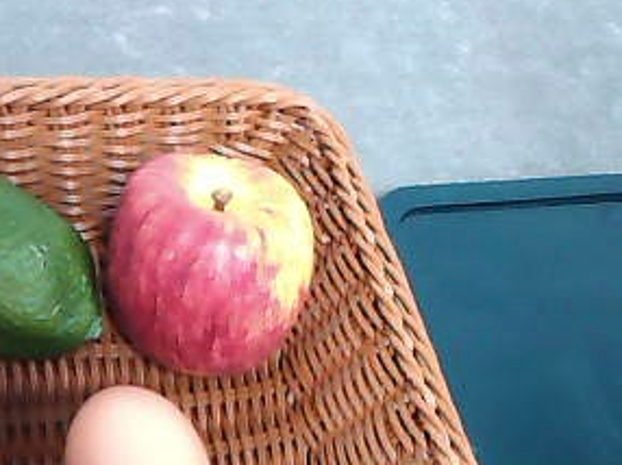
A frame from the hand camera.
<question>If only the left half of the picture were kept, would the red apple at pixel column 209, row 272 be cropped out?
1. yes 2. no</question>
<answer>2. no</answer>
<question>To approach the red apple, should a gripper at the image's centre head left or right in the picture?
1. right 2. left</question>
<answer>2. left</answer>
<question>In image coordinates where y increases downward, which object has the smaller y value: the red apple or the brown egg at pixel column 135, row 457?
1. the brown egg 2. the red apple</question>
<answer>2. the red apple</answer>
<question>In a y-up frame laid over the photo, is the y component of the offset vector from the brown egg at pixel column 135, row 457 toward the red apple positive or negative?
1. negative 2. positive</question>
<answer>2. positive</answer>
